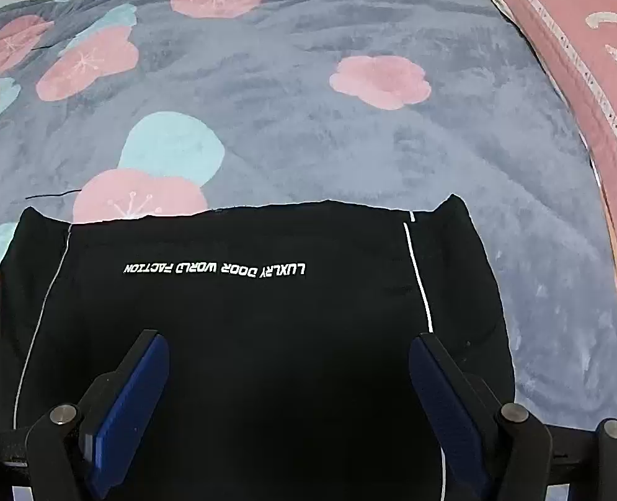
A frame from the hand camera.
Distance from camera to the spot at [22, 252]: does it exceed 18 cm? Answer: Yes
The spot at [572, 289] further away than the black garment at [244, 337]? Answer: Yes
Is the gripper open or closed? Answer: The gripper is open, with its two fingers spread well apart.
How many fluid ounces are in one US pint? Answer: 16 fluid ounces
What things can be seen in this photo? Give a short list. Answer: Black garment, floral blanket, pink fabric, gripper fingers
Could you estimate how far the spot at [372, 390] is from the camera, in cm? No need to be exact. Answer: ~29 cm
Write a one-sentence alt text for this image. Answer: A robot gripper is positioned over a dark piece of clothing with white lettering, laid on a soft flower-patterned blanket.
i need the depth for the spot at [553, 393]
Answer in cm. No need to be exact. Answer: ~33 cm
